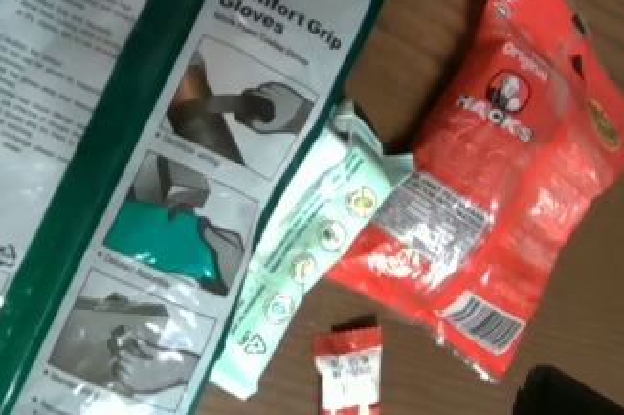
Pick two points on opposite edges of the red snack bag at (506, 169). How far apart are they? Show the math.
Actual size ≈ 15.3 cm
Opposite edges: (416, 317), (588, 37)
Apparent size = √((588 − 416)² + (317 − 37)²) = 329 px
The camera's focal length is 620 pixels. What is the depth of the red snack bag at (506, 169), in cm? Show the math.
Depth = focal length × actual size ÷ apparent size = 620 × 15.3 ÷ 329 = 28.8 cm
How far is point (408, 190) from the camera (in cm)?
26.5
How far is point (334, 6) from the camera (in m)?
0.243
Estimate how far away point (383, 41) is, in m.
0.284
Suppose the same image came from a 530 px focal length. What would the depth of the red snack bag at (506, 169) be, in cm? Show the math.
Depth = focal length × actual size ÷ apparent size = 530 × 15.3 ÷ 329 = 24.6 cm
